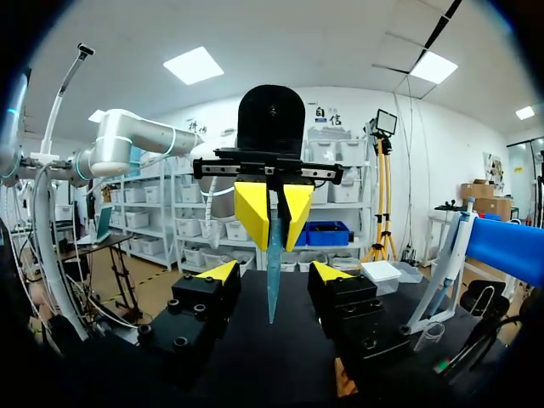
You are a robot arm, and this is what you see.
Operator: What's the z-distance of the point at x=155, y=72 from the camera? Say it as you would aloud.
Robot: One hundred forty-nine centimetres
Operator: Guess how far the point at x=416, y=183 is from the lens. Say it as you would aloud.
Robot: Two hundred two centimetres
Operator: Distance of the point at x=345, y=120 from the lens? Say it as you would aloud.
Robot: Two hundred seventeen centimetres
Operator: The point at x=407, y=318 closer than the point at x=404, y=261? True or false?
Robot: True
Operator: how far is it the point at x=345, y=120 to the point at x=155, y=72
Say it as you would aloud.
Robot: Two hundred sixty-seven centimetres
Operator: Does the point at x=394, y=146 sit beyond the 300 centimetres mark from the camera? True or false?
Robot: False
